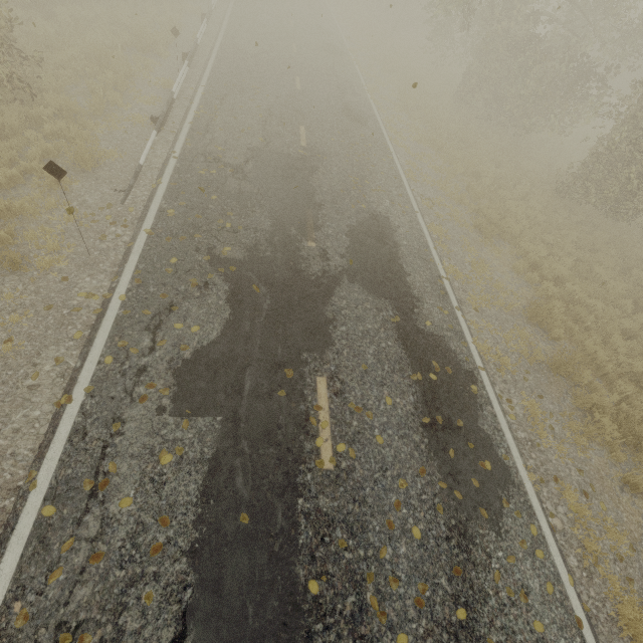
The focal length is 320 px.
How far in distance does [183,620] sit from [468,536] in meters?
3.90

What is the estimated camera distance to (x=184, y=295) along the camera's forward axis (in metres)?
6.05

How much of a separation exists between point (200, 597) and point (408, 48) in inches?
1269

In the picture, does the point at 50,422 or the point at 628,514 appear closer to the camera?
the point at 50,422

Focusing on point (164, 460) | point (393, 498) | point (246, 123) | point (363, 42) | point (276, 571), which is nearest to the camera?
point (276, 571)

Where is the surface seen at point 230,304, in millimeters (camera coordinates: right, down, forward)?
(-1739, -317, 6148)

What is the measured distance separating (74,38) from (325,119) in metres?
9.18

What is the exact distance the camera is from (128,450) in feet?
14.3

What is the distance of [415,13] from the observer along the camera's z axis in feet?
94.0

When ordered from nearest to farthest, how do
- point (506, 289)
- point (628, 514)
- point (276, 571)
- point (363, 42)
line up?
point (276, 571) < point (628, 514) < point (506, 289) < point (363, 42)

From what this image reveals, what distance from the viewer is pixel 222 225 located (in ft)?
24.4

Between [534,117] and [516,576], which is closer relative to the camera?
[516,576]

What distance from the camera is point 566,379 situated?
7.62 meters

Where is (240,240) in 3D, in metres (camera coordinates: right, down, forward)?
(-1.83, -1.83, 7.27)

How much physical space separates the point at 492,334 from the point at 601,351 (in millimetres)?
2567

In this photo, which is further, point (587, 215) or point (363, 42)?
point (363, 42)

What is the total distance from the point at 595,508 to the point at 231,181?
10.6 m

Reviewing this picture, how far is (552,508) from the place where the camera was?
18.3ft

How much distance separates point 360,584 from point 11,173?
991cm

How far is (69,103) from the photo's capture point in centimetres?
830

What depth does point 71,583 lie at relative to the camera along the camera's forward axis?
350cm

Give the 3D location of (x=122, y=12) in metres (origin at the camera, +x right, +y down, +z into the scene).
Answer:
(-8.37, -12.97, 13.49)

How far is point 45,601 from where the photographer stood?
133 inches
